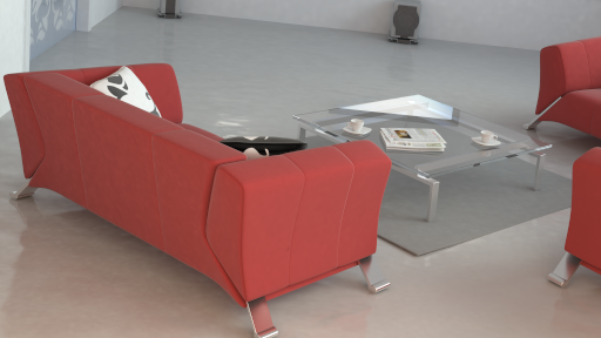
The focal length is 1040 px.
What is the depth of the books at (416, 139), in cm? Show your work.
Opposite edges: (382, 138), (444, 140)
Actual size ≈ 36.7 cm
Apparent size = √((444 − 382)² + (140 − 138)²) = 62 px
Depth = focal length × actual size / apparent size = 1040 × 36.7 / 62 = 615.6 cm
